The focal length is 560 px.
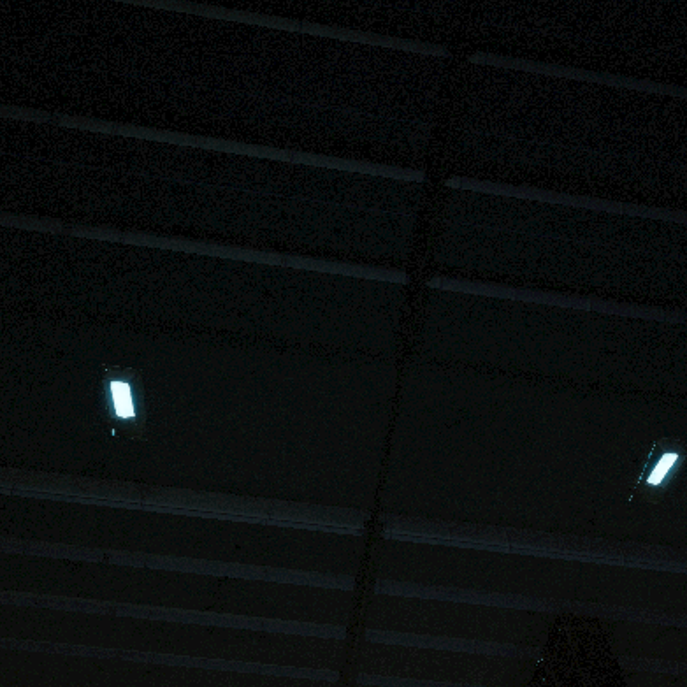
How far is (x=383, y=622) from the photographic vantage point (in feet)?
23.7

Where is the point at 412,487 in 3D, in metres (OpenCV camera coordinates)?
(0.83, 1.76, 6.61)

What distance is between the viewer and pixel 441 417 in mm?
6218

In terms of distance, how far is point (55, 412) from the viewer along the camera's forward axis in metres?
6.53

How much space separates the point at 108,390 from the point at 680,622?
7.85 metres

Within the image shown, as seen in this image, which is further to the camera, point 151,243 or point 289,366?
point 289,366

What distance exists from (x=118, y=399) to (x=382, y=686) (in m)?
5.53

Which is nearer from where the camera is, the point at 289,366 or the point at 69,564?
the point at 289,366

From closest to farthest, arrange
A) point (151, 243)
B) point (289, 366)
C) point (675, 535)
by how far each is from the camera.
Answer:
point (151, 243) < point (289, 366) < point (675, 535)

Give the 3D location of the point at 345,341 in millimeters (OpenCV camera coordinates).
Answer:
(29, 10, 5726)

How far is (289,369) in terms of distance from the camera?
6.12 m

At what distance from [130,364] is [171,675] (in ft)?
16.0

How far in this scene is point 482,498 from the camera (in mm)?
6602

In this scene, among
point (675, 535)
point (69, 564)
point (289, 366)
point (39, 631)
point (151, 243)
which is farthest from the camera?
point (39, 631)

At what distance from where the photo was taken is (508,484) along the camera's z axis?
6.50 meters

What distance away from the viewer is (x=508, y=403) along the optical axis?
240 inches

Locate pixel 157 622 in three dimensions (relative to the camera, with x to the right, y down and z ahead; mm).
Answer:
(-2534, 3834, 7478)

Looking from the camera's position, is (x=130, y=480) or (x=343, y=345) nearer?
(x=343, y=345)

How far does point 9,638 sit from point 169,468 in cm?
399

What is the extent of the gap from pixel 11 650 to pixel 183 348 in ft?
18.1

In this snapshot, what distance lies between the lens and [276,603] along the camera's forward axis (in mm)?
7207

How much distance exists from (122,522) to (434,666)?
4.71 meters

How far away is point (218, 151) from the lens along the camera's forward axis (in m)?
5.14
